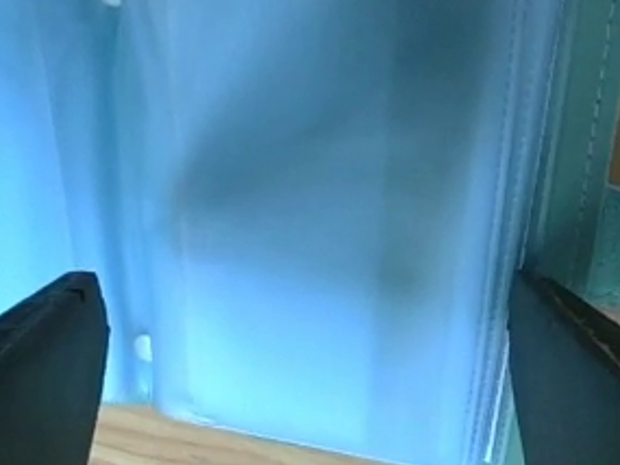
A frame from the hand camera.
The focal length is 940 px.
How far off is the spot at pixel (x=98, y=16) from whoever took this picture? 14.7 cm
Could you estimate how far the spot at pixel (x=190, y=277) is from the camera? 16.4 cm
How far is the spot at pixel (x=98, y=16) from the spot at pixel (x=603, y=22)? 7.7 cm
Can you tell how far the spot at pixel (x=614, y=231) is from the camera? 14.4 cm
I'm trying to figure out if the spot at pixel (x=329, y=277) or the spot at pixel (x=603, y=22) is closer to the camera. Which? The spot at pixel (x=603, y=22)
